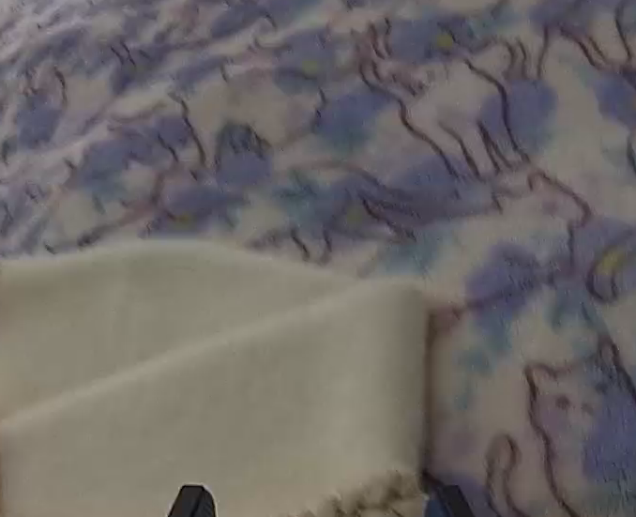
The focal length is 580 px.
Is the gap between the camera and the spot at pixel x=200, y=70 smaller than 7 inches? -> no
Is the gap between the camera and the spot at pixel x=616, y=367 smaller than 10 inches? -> yes
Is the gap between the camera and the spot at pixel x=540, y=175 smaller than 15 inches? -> yes
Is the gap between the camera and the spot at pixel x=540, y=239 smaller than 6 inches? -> no
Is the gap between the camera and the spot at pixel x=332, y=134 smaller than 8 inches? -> no
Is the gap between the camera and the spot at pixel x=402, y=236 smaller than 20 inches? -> yes
